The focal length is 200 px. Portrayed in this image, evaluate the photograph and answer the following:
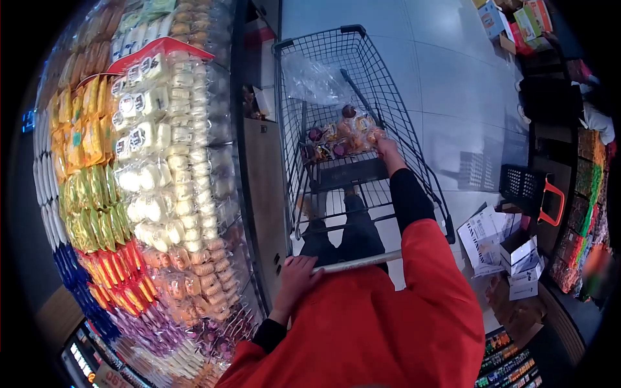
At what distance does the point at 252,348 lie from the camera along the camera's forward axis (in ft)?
1.199

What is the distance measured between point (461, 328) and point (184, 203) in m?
0.641

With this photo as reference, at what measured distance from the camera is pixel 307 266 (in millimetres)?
543

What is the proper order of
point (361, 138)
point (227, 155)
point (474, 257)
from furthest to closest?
1. point (474, 257)
2. point (361, 138)
3. point (227, 155)

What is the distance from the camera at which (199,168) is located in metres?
0.511

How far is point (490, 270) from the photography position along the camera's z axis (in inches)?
60.18

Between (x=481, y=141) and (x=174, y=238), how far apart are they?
80.48 inches

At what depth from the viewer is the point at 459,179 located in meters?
1.352

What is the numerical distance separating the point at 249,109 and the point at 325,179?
686 millimetres

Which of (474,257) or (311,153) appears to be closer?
(311,153)

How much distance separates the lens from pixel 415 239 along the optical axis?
1.060ft

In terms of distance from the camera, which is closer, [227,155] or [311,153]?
[227,155]

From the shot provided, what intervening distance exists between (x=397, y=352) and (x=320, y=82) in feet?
3.227

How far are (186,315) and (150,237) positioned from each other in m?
0.281

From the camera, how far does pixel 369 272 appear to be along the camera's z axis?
52.9 centimetres

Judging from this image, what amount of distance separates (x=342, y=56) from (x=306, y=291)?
38.53 inches

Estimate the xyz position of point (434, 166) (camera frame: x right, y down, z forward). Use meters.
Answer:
(0.899, -0.273, 1.343)

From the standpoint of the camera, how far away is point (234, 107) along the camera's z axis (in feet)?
2.190

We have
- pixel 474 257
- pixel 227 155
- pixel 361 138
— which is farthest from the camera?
pixel 474 257

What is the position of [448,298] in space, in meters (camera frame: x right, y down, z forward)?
(0.174, 0.128, 0.202)

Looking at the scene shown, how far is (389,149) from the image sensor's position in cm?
58.2

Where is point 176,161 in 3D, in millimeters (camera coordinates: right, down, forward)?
(-371, -107, 418)
